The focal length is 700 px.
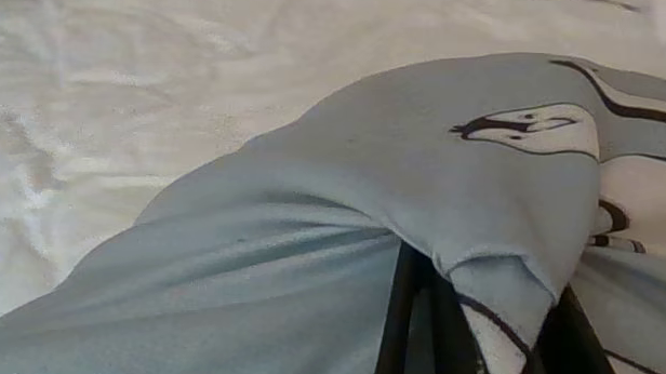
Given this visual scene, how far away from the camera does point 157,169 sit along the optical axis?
2.747ft

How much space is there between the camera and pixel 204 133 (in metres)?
0.876

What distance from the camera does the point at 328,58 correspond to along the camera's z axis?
960 millimetres

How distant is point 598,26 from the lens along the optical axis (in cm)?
93.4

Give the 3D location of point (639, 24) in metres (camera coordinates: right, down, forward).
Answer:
(0.416, -0.222, 0.921)

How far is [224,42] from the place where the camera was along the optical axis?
1.021 meters

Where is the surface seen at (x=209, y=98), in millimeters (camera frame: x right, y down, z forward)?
(-154, -110, 929)

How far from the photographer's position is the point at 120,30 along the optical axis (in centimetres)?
107.6

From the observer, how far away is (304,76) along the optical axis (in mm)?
941

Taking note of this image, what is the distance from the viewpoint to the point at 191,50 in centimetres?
101.7

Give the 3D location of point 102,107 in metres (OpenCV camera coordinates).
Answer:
(-0.288, -0.098, 0.940)

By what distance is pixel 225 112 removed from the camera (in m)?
0.902
